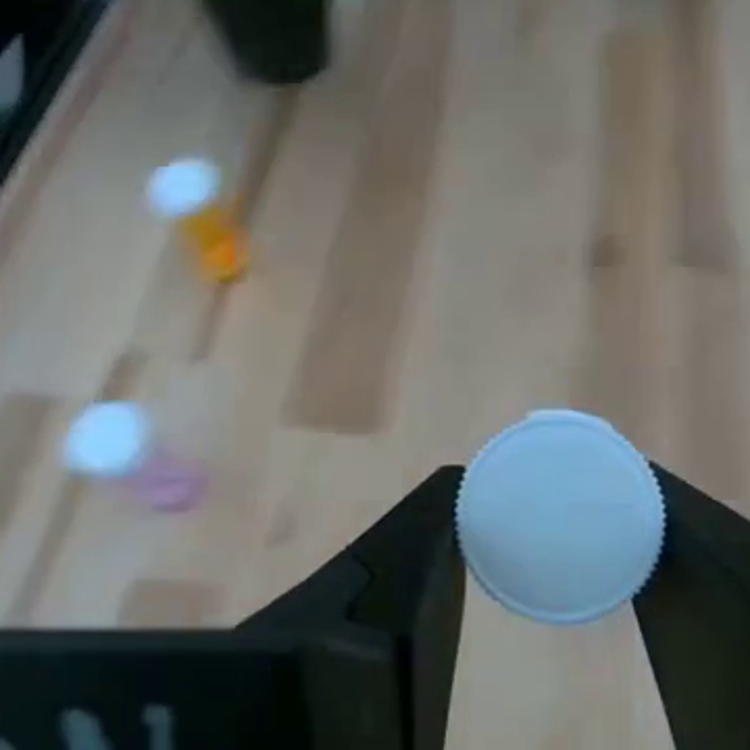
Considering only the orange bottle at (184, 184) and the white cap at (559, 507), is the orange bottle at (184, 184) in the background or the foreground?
the background
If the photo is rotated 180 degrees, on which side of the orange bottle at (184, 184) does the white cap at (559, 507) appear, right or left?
left
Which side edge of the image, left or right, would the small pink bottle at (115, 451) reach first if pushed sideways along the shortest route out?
left
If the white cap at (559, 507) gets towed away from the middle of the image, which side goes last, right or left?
left
